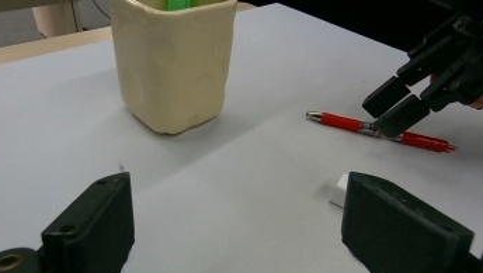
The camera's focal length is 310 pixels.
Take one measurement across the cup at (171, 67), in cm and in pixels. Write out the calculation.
Real size ≈ 9.7 cm
Edges: (117, 67), (228, 67)
Size in the image = 228 - 117 = 111 px
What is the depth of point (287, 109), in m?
0.342
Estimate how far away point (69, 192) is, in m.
0.230
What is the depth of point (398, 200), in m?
0.079
